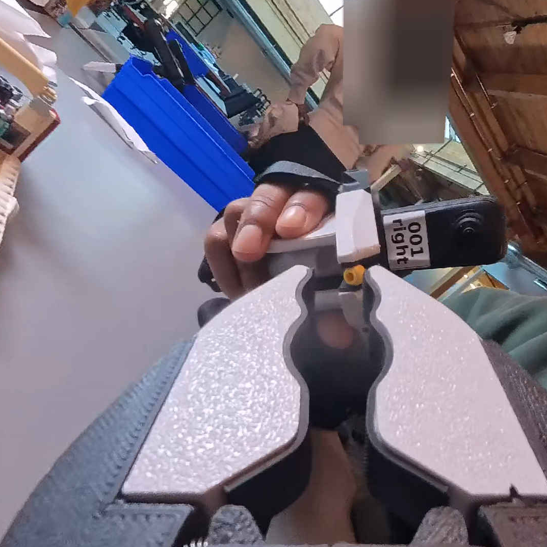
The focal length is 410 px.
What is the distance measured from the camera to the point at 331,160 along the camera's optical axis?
1.453 metres

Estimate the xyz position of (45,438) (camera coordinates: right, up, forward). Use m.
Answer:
(-0.089, -0.068, 0.180)

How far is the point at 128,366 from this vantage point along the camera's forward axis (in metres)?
0.250

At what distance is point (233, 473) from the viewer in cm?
6.6

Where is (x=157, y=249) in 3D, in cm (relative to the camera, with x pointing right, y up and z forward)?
(-10.1, 2.0, 40.5)

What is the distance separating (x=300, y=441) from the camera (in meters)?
0.070

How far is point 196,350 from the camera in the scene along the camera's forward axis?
0.309 feet

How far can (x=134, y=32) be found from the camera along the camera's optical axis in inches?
106.20

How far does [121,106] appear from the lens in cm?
70.6

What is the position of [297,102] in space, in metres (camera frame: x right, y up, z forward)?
(0.103, 0.600, 1.508)

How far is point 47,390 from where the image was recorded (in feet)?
0.652

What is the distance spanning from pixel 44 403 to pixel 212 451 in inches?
5.98

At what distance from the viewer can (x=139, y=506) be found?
0.064m
